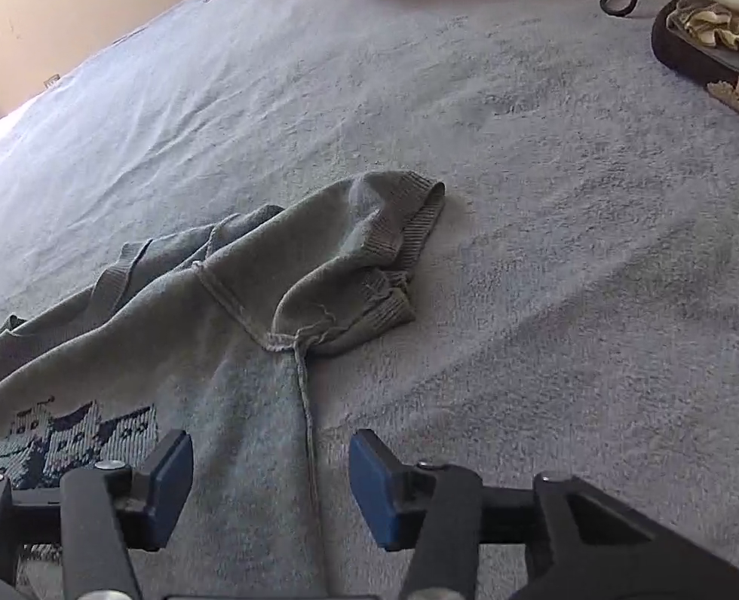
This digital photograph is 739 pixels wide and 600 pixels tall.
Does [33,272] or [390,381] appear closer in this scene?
[390,381]

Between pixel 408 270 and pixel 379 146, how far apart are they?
148 mm

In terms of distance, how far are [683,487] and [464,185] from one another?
232mm

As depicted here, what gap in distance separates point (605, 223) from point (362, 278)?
14.0 cm

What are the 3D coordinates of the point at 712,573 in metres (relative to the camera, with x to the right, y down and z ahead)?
(0.050, 0.037, 0.061)

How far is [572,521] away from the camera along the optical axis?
0.260 ft

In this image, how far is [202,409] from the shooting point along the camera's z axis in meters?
0.300

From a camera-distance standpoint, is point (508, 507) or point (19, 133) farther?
point (19, 133)

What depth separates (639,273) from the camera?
257 mm

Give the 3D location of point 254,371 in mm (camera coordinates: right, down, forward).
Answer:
(-63, 40, 306)

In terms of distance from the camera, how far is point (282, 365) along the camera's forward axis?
0.977 ft

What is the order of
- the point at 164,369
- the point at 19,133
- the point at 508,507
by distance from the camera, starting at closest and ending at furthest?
the point at 508,507 < the point at 164,369 < the point at 19,133

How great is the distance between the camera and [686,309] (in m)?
0.238

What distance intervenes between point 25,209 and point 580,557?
84.5 centimetres

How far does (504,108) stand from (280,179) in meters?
0.189

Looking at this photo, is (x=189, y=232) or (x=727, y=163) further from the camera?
(x=189, y=232)

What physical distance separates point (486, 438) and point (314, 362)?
10.9cm

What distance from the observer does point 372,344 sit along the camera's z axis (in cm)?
29.8

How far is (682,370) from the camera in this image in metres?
0.219

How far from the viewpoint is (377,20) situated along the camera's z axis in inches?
24.27

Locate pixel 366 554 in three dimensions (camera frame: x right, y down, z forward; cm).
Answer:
(0.2, 10.7, 22.1)

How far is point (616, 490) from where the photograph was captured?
0.656 feet

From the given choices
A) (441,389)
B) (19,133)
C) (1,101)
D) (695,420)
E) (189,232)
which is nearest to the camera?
(695,420)
